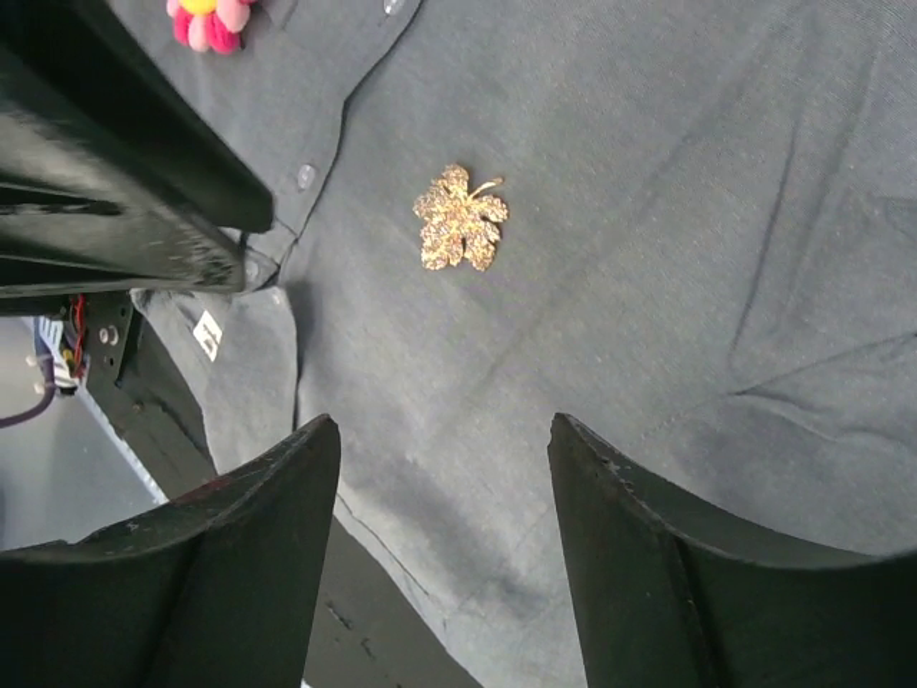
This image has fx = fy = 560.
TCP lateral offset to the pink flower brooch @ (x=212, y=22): Left 118 millimeters
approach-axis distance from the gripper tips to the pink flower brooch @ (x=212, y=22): 222 millimeters
